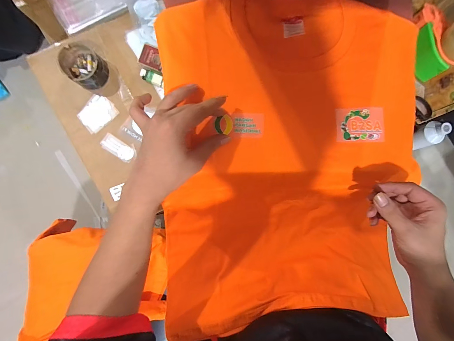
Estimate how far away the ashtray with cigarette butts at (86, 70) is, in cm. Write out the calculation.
Edge pixels: (62, 47), (105, 85)
True size: about 13.0 cm
Size in pixels = sqrt((105 - 62)^2 + (85 - 47)^2) = 57 px
Focal length: about 230 px
Distance = focal length * true size / size in pixels = 230 * 13.0 / 57 = 52.5 cm
